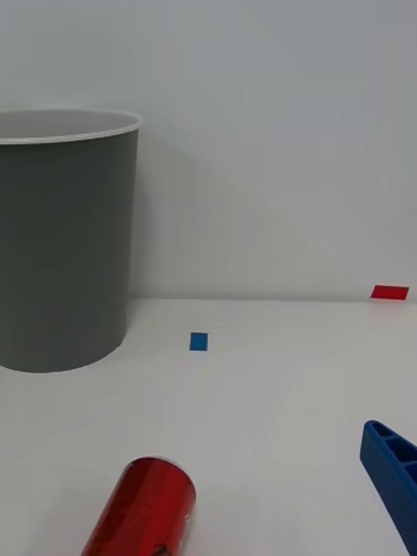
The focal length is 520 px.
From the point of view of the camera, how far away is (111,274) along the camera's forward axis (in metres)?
0.496

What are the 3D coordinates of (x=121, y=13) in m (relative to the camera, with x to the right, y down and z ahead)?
(-0.089, -0.269, 0.531)

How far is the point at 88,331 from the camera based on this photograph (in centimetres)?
50.0

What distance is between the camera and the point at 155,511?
300 millimetres

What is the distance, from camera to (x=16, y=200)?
407 mm

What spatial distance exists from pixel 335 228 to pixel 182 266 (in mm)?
190

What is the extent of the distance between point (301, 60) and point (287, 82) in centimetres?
2.5

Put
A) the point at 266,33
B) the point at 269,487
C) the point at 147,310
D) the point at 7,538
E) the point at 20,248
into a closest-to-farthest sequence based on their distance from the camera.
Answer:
the point at 7,538 < the point at 269,487 < the point at 20,248 < the point at 266,33 < the point at 147,310

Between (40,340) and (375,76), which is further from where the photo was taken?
(375,76)

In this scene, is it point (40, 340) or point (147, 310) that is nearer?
point (40, 340)

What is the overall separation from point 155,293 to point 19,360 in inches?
8.45

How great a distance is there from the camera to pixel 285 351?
557 mm

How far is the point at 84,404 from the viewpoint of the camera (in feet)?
1.507

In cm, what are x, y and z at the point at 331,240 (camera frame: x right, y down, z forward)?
(14.7, -4.5, 64.1)

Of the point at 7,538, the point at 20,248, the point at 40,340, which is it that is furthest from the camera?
the point at 40,340

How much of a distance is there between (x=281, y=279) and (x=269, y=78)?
9.32 inches

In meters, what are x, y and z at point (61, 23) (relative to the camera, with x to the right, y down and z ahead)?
(-0.152, -0.263, 0.532)

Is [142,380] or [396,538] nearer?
[396,538]

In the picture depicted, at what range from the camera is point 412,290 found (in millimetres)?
674

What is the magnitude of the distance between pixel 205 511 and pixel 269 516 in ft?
0.145

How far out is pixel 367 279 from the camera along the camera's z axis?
66.5 centimetres

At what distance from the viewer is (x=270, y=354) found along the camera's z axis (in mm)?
550

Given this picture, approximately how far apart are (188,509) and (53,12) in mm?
488
